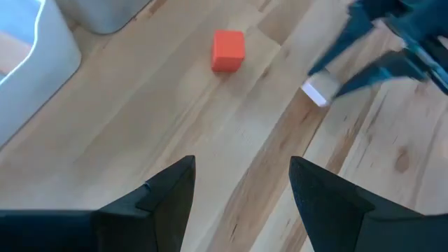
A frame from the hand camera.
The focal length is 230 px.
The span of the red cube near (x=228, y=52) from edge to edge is 3.2 cm.
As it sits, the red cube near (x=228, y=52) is 3.2 cm tall.
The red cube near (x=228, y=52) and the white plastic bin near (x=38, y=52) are 15.1 cm apart.
